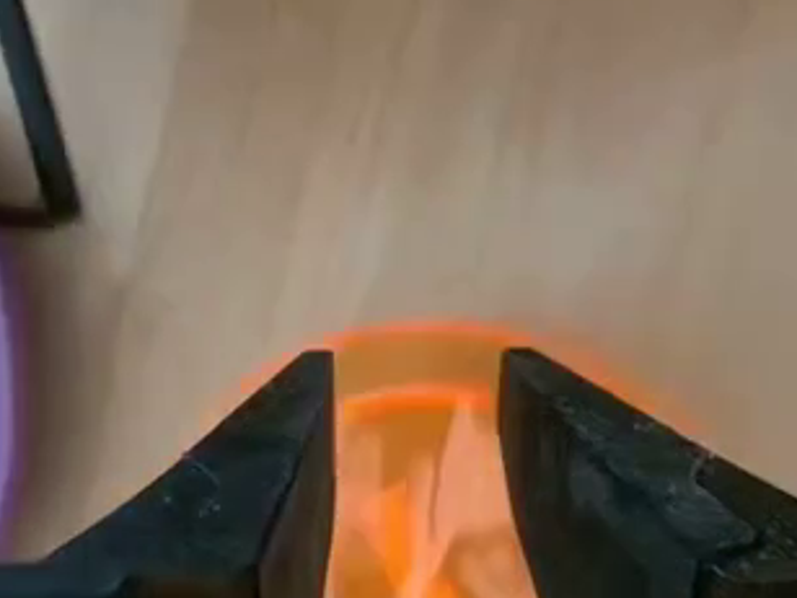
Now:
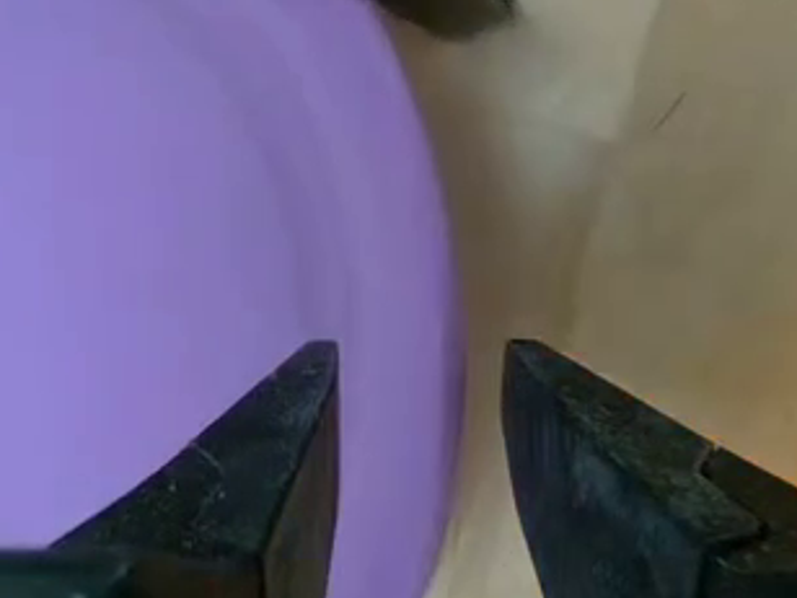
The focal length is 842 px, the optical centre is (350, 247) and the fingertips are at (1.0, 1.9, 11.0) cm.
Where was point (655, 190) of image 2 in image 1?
[155, 309]
